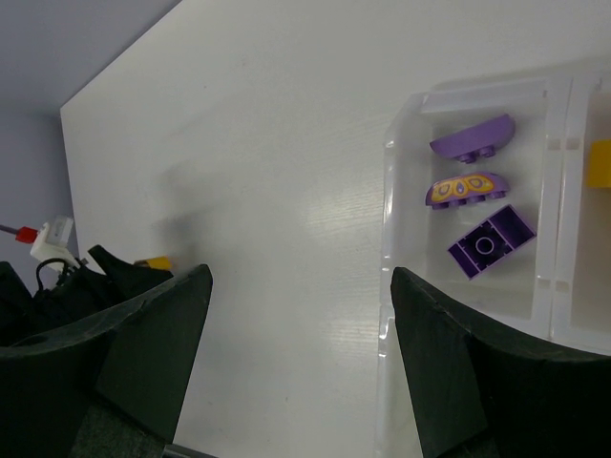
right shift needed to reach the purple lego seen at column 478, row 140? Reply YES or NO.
YES

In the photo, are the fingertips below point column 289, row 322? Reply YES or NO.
NO

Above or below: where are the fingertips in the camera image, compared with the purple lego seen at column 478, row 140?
below

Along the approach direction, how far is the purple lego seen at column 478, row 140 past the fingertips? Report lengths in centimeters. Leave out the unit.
16.1

